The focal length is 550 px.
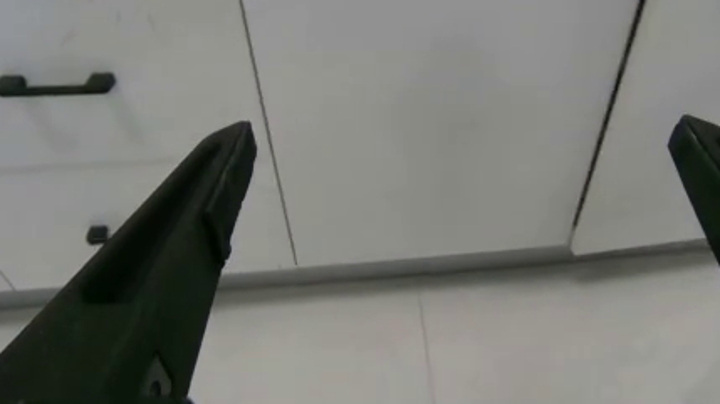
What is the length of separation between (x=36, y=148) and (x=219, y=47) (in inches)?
9.24

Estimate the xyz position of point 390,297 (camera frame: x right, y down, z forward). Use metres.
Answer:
(0.047, 0.140, 0.824)

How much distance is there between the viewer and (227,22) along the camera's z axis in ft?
1.677

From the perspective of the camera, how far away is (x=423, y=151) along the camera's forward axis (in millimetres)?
617

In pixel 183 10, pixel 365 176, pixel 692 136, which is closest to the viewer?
pixel 692 136

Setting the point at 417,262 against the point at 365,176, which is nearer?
the point at 365,176

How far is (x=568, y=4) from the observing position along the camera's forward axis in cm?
50.1

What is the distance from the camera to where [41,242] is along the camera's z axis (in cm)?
71.2

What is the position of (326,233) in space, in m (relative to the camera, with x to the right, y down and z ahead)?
(-0.039, 0.039, 0.702)

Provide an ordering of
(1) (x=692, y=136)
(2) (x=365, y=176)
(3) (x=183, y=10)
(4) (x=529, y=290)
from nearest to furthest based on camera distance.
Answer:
(1) (x=692, y=136) → (3) (x=183, y=10) → (2) (x=365, y=176) → (4) (x=529, y=290)

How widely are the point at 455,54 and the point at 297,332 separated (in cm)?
45.6

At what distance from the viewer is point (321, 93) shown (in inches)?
22.14

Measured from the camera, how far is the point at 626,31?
20.50 inches

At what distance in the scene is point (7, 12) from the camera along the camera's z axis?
0.511 m

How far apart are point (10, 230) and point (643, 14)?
2.419ft

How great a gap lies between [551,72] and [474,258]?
361mm

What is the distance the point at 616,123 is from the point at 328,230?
0.365 meters

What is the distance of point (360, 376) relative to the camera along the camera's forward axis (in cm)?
74.9

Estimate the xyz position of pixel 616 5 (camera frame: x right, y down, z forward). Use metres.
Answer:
(0.251, -0.192, 0.504)

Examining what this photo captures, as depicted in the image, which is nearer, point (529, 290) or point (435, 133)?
point (435, 133)

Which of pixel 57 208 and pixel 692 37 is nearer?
pixel 692 37

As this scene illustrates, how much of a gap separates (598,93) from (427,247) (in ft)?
0.959

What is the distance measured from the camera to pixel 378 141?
0.605 metres
